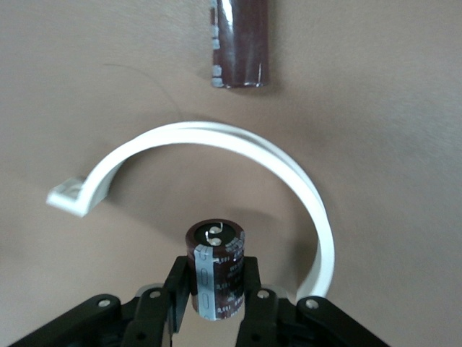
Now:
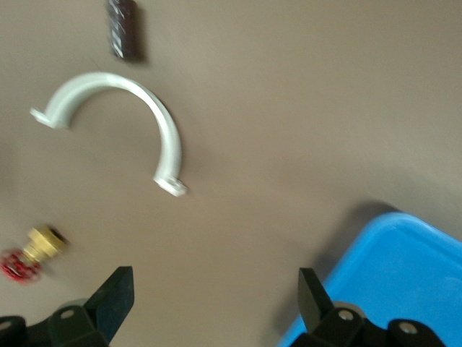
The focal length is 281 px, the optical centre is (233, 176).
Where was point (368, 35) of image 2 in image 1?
out of view
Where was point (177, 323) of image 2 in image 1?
out of view
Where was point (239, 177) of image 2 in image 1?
[437, 301]
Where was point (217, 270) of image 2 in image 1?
out of view
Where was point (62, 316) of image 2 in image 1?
on the gripper
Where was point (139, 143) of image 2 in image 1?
[253, 240]
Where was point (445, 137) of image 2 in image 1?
out of view
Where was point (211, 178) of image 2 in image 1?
[384, 298]
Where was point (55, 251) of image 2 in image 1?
out of view
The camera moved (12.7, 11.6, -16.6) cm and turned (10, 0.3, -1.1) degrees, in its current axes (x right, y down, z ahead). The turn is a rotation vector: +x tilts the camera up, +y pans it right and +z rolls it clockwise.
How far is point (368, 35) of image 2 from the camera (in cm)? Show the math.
Same point in image 1: out of view, so can't triangulate
Depth by eye ≈ 28.5 cm
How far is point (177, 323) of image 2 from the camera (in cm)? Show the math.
Same point in image 1: out of view, so can't triangulate
Depth by eye ≈ 39.3 cm
